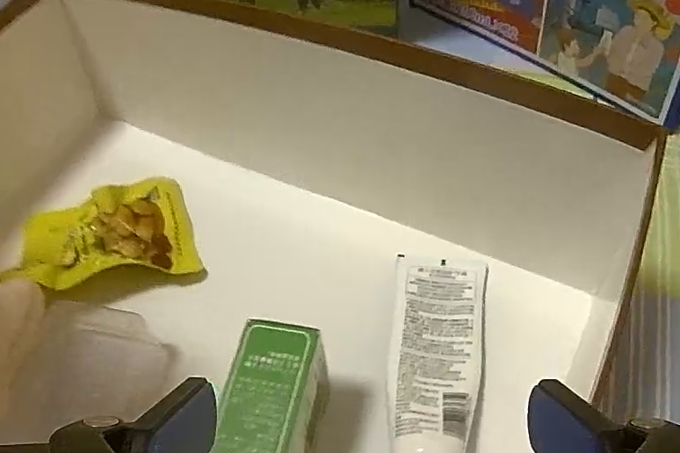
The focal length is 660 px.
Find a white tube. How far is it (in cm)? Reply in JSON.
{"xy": [432, 373], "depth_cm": 29.0}
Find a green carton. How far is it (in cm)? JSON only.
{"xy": [270, 443], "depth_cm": 22.5}
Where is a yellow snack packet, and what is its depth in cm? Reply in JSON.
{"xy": [112, 233], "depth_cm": 33.8}
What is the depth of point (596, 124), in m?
0.25
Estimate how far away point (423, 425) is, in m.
0.26
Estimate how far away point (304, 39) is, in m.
0.29
